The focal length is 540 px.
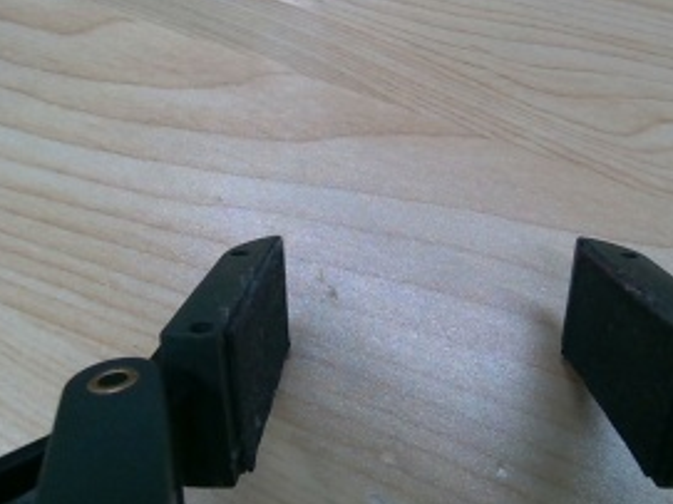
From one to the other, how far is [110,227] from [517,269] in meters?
0.092

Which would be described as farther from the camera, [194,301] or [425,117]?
[425,117]

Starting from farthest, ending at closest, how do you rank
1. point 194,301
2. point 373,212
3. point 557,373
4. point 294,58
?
point 294,58 > point 373,212 > point 557,373 > point 194,301

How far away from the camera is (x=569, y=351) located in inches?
4.11

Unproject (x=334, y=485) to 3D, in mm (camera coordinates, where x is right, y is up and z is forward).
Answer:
(0, -42, 97)

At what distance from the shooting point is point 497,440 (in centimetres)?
9.8

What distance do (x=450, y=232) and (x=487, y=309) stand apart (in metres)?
0.020

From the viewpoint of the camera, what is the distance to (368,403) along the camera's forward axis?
0.340 feet

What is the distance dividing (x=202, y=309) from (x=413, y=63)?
0.104m

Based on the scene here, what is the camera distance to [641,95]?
0.138 meters

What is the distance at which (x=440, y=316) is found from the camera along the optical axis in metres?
0.111

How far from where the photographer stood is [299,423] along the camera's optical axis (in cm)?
10.3

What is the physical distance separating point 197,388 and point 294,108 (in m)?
0.092

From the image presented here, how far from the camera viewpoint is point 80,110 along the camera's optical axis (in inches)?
5.79

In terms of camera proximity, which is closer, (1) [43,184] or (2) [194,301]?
(2) [194,301]

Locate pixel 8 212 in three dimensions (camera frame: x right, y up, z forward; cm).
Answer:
(-7.6, 0.9, 13.2)

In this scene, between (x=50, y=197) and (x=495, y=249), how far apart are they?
0.343 ft

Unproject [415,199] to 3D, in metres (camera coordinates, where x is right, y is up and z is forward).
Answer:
(0.019, 0.012, 0.126)

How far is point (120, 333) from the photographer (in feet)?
0.376

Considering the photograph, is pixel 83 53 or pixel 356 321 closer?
pixel 356 321

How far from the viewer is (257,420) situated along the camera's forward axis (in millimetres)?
78

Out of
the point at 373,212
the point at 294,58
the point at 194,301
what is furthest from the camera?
the point at 294,58

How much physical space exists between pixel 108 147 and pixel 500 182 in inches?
3.83
